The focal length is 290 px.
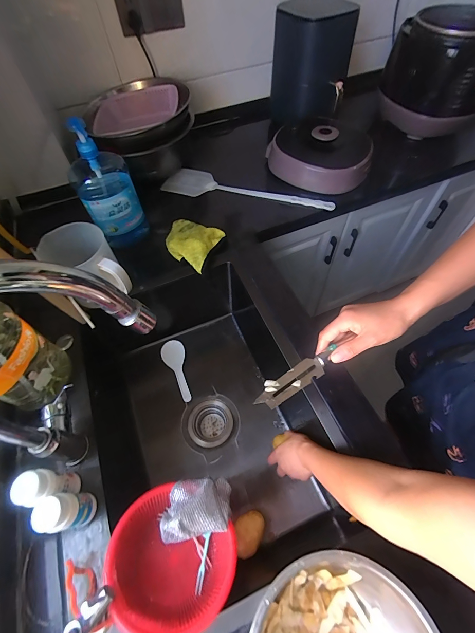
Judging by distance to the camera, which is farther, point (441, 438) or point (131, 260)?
point (131, 260)

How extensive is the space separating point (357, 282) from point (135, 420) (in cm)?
105.2

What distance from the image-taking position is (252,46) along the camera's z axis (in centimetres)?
93.1

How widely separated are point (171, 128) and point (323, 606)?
0.960 metres

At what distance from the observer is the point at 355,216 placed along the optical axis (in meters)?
0.864

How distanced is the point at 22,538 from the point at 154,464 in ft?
2.608

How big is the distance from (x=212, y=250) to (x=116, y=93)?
613 millimetres

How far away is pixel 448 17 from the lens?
2.537 ft

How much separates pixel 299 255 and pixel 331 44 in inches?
22.71

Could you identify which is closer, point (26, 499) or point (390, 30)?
point (26, 499)

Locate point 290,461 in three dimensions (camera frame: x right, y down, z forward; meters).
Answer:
(0.096, 0.265, 0.529)

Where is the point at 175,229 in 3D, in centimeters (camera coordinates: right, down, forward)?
(-15.4, -21.6, 71.8)

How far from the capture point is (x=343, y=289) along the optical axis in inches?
47.16

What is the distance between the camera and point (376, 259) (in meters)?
1.094

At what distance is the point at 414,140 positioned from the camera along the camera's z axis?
2.977ft

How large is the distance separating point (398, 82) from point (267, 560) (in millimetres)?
1263

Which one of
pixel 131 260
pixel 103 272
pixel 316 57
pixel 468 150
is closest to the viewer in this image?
pixel 103 272

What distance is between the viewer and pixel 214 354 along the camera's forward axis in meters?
0.773

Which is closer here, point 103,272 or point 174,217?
point 103,272

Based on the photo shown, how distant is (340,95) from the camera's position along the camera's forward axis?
0.855 metres

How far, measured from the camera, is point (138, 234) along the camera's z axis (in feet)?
2.462

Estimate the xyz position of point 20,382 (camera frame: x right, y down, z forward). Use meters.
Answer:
(-0.342, 0.103, 0.456)

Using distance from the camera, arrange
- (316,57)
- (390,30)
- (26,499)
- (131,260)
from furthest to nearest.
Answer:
1. (390,30)
2. (316,57)
3. (131,260)
4. (26,499)
